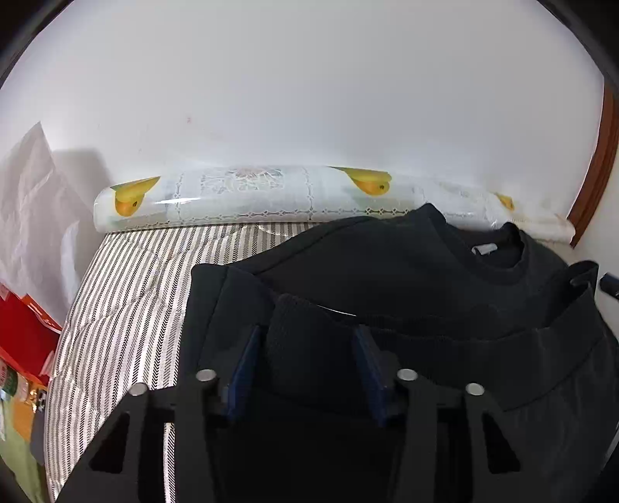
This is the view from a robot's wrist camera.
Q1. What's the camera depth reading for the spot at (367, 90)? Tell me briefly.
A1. It's 0.19 m away.

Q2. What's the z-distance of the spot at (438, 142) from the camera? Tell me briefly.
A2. Roughly 0.23 m.

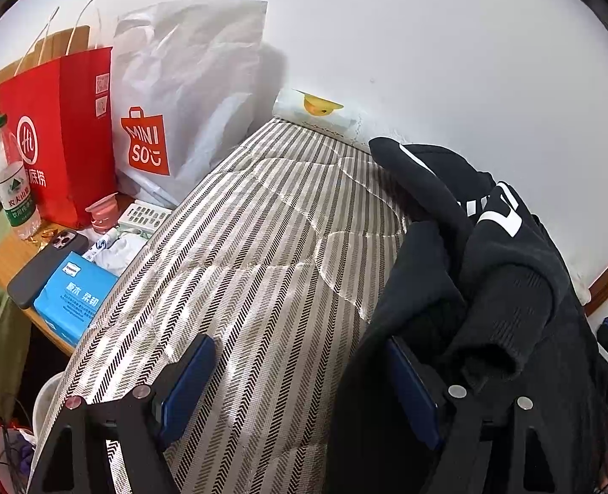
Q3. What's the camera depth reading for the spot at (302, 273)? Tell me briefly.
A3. It's 0.16 m away.

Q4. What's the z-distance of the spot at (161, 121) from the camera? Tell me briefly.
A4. Roughly 0.26 m.

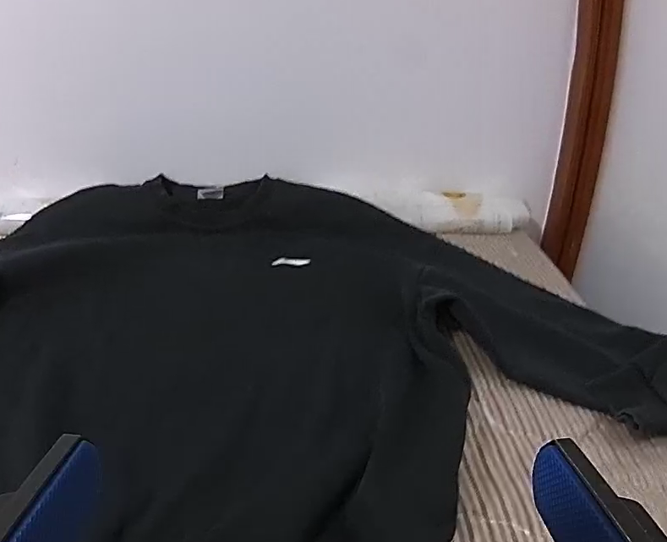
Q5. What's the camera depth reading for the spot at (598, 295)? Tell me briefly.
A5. It's 0.74 m away.

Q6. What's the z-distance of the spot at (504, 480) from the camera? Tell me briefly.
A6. Roughly 0.37 m.

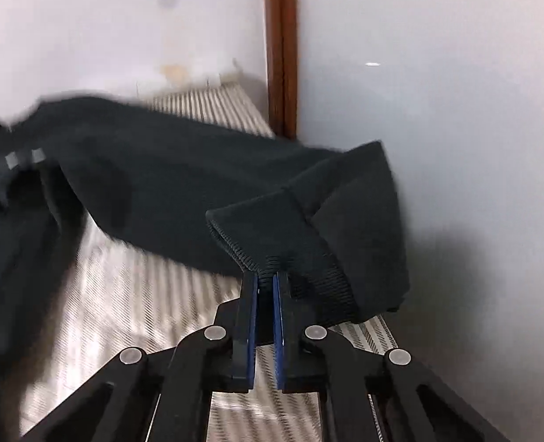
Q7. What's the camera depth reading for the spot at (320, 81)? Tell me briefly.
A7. It's 0.36 m away.

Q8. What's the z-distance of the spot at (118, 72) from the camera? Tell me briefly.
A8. Roughly 0.39 m.

